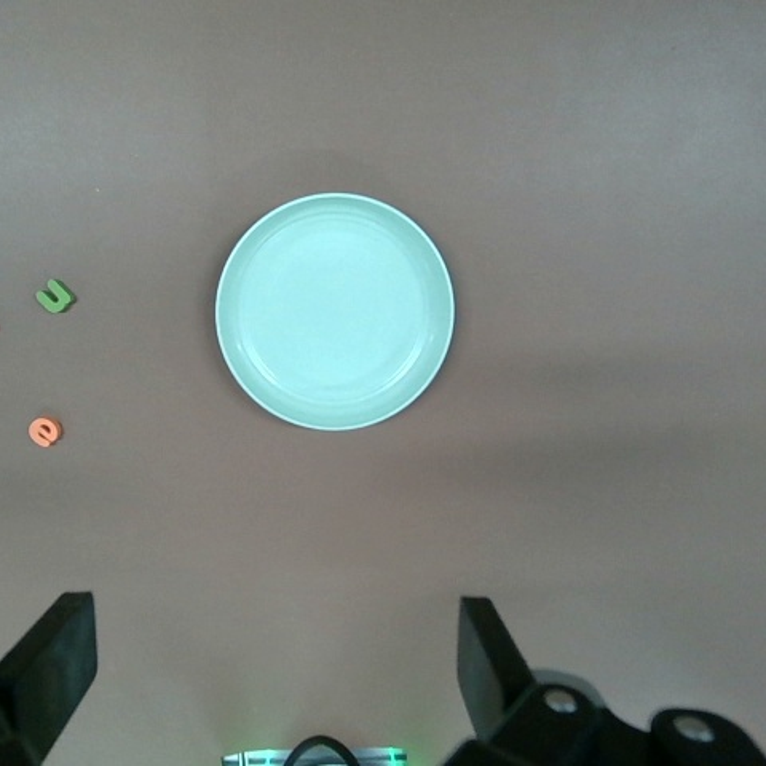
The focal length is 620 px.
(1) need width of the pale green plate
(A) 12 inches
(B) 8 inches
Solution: (B) 8 inches
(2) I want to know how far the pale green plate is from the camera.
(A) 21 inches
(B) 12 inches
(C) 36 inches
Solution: (A) 21 inches
